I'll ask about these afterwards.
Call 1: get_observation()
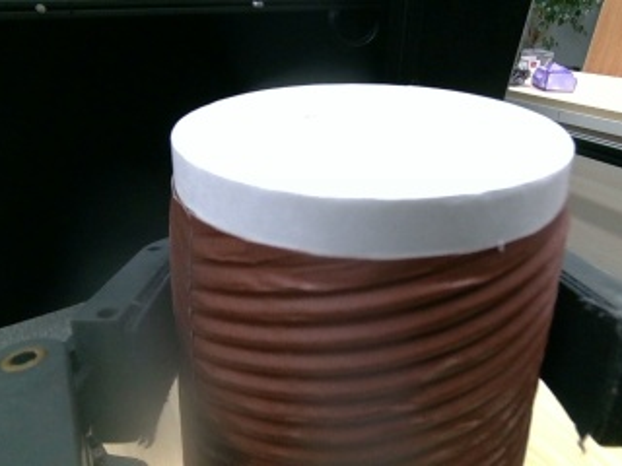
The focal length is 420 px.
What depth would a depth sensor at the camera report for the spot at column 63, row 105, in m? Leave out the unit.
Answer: 1.033
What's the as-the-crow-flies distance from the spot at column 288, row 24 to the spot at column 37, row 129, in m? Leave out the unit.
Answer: 0.732
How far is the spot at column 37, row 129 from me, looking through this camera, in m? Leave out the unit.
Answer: 1.028
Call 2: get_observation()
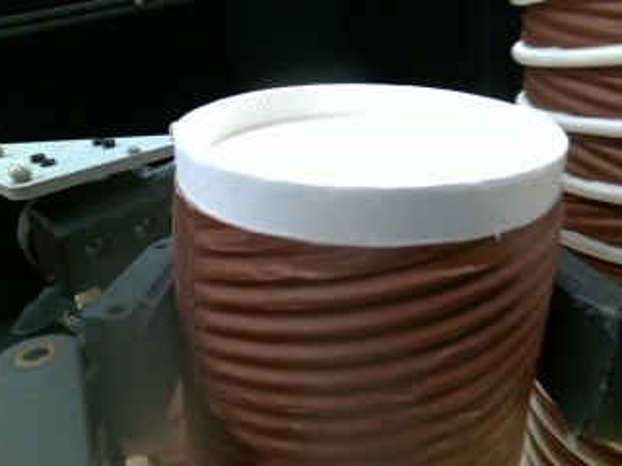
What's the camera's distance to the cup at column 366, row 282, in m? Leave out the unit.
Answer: 0.056
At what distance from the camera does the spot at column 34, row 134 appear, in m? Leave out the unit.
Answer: 1.017
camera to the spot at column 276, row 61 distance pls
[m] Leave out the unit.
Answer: 1.195
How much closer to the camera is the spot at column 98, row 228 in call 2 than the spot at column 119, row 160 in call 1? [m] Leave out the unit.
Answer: 1.000
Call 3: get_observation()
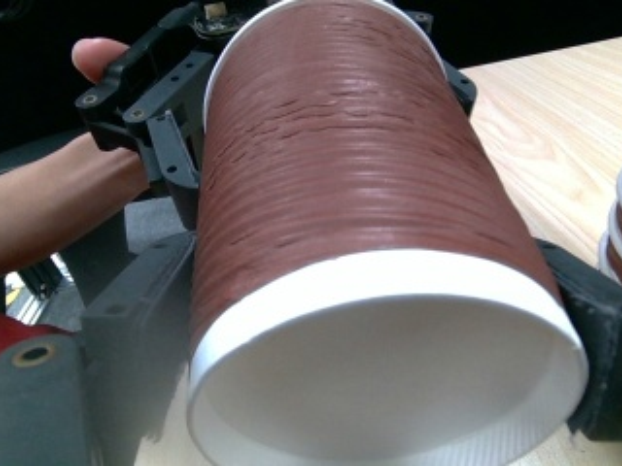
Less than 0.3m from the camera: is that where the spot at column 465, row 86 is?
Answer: Yes
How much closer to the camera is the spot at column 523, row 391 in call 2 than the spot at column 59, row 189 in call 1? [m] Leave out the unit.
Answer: 1.045
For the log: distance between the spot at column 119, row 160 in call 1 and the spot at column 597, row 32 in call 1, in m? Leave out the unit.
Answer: 3.919
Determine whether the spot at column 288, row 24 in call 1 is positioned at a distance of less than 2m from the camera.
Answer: Yes
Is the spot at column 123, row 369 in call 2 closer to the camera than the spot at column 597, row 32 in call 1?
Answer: Yes
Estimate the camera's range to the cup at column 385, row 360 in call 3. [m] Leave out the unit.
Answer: 0.063
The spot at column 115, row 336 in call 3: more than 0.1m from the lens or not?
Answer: No
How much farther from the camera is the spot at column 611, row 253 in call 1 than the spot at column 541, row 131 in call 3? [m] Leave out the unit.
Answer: 1.006
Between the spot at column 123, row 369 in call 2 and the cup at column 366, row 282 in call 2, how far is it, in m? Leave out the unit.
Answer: 0.043
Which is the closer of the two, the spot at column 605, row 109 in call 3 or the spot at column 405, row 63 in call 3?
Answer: spot at column 405, row 63 in call 3
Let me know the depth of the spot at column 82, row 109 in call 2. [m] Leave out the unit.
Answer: 1.044
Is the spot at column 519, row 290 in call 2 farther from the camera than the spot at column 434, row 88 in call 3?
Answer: No
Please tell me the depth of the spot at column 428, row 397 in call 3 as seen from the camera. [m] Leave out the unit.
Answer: 0.070
